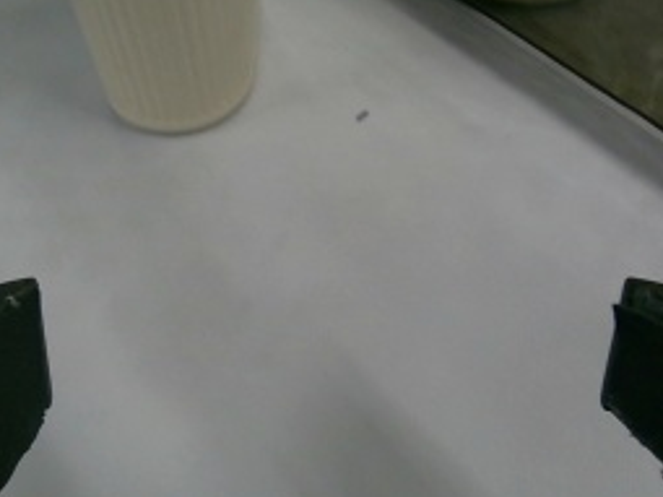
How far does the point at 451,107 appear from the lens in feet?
0.692

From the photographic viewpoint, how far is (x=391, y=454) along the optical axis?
0.147 meters

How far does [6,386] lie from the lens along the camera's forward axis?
6.9 cm

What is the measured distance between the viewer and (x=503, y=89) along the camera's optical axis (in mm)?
217

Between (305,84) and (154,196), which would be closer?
(154,196)

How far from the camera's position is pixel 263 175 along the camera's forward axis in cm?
19.3

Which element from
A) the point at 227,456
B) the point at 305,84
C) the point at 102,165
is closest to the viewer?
the point at 227,456

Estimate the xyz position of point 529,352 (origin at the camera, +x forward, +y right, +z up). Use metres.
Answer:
(0.163, 0.055, -0.029)

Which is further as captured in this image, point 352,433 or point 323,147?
point 323,147

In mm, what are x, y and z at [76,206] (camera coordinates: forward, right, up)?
(183, -86, 14)

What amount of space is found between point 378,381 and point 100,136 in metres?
0.131

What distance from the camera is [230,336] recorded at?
162 millimetres

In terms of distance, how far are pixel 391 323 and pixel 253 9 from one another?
0.378 ft

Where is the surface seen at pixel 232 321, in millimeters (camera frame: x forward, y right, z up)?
(164, -29, -21)

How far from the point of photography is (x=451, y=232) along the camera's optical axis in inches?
7.20

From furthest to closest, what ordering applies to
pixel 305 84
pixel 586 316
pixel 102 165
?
1. pixel 305 84
2. pixel 102 165
3. pixel 586 316

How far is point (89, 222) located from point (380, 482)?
0.120m

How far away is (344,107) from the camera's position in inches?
8.25

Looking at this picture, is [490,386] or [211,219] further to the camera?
[211,219]

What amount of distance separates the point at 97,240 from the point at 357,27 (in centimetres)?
13.5

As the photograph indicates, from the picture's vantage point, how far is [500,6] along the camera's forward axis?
0.746 feet

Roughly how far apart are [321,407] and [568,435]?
2.53 inches
